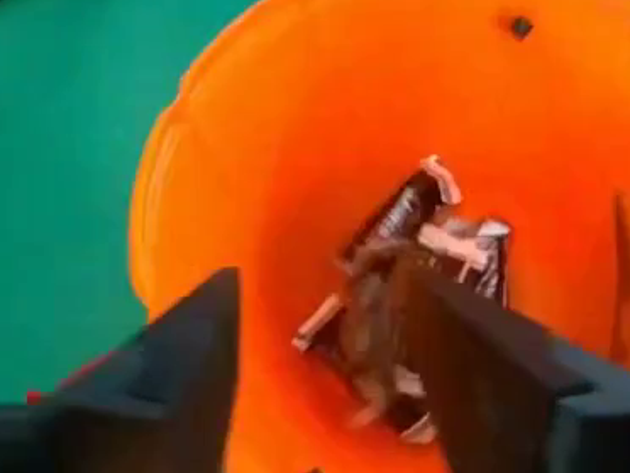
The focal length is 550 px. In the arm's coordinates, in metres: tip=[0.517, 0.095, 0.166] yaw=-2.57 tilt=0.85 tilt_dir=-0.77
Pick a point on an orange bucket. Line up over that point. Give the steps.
Orange bucket: at (493, 144)
Where the gripper would land: (387, 387)
Gap right in the image ≈ 0.056 m
Gap up in the image ≈ 0.098 m
Image right, in the arm's axes = (cos(yaw), sin(yaw)) = (cos(-2.57), sin(-2.57)) = (-0.841, -0.541)
Image up, in the arm's axes = (-sin(yaw), cos(yaw)) = (0.541, -0.841)
Move = gap right · image right + gap up · image up = 0.056 · (-0.841, -0.541) + 0.098 · (0.541, -0.841) = (0.006, -0.113) m
Goal = tip + move = (0.517, 0.095) + (0.006, -0.113) = (0.523, -0.018) m
Distance to move = √(0.006² + (-0.113)²) = 0.113 m
Lined up already (within 0.02 m)? 0.113 ≥ 0.02, so no
